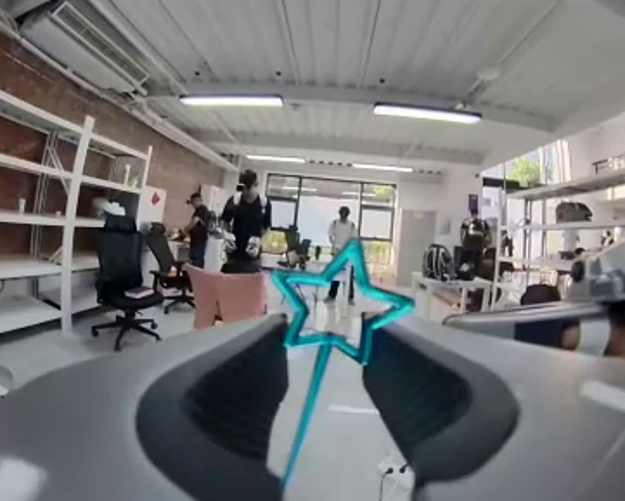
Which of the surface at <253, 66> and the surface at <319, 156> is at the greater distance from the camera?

The surface at <319, 156>

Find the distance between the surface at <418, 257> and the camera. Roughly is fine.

Around 18 feet

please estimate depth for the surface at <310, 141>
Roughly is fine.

Around 14 feet

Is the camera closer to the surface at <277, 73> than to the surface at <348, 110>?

Yes

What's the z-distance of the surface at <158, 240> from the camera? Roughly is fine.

Around 10 feet

